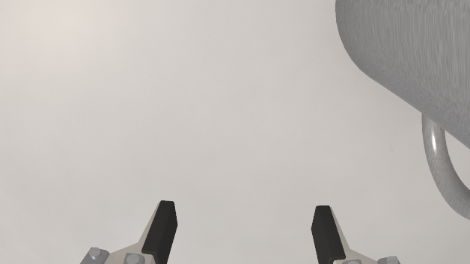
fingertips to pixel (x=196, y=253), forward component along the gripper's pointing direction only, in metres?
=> 0.016 m.
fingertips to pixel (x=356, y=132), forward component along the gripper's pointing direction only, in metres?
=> 0.019 m.
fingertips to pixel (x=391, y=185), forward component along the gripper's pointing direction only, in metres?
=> 0.018 m.
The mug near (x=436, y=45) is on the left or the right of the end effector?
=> Right.
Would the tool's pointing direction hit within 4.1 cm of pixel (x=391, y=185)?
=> No.
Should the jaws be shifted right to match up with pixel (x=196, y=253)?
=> No.
